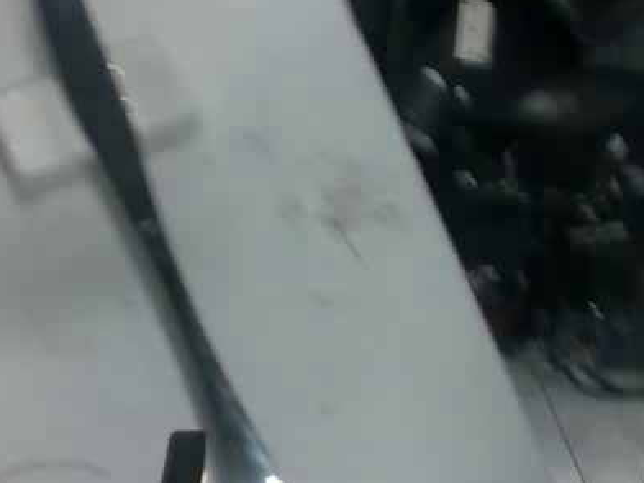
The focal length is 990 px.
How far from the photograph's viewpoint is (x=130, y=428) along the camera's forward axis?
37.9 cm

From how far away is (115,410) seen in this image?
0.378m

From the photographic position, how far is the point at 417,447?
397 mm

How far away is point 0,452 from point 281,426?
108 mm

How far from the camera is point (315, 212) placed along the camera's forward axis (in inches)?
15.77

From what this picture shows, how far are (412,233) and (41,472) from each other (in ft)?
0.571

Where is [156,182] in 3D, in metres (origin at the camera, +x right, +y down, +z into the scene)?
(-0.066, -0.024, 0.392)

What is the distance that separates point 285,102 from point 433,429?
0.476 ft

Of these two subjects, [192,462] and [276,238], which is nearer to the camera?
[192,462]

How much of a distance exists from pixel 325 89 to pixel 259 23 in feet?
0.123

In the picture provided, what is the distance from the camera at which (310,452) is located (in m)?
0.389

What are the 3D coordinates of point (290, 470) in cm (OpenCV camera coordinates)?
(-1.2, 9.1, 38.7)

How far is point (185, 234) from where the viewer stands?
1.283ft

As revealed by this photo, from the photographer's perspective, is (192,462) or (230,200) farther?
(230,200)

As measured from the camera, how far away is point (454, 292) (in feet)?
1.335

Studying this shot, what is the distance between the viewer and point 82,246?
15.07 inches
